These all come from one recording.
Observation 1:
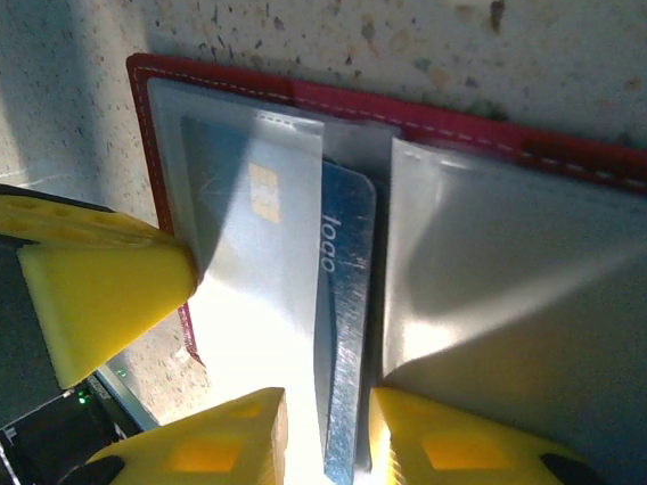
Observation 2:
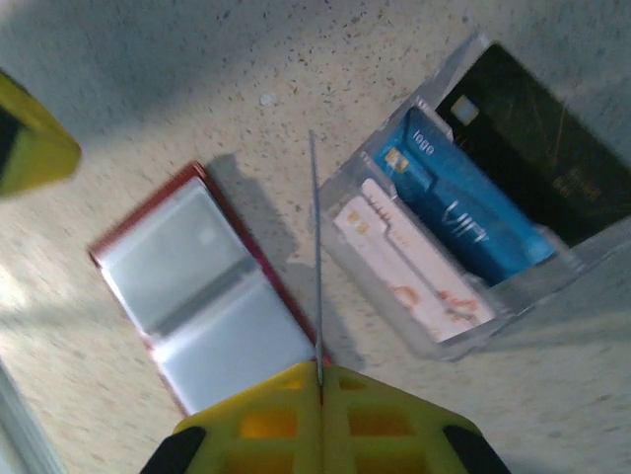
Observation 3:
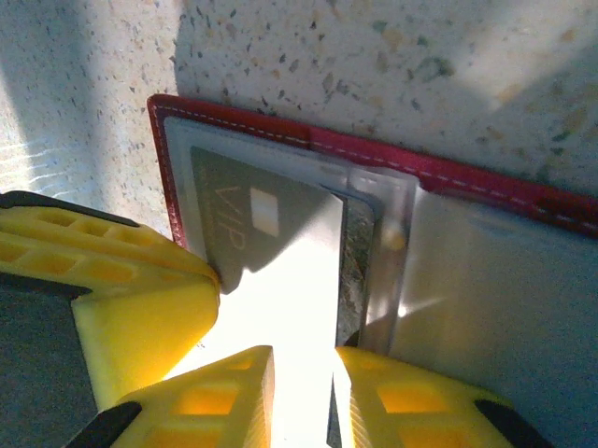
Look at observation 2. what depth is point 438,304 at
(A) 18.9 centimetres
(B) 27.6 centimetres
A
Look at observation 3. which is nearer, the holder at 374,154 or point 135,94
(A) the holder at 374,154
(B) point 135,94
A
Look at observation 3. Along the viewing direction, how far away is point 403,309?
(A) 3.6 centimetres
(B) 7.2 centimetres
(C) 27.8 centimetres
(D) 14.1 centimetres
B
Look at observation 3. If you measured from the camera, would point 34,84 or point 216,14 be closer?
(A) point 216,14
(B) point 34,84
A
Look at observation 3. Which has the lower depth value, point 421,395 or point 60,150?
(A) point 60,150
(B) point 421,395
B
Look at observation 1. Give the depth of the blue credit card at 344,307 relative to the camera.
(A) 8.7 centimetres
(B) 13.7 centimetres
A
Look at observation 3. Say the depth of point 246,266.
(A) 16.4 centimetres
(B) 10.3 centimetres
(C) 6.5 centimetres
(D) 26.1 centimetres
B
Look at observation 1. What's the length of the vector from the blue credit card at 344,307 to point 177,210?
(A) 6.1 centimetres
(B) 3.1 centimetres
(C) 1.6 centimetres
A
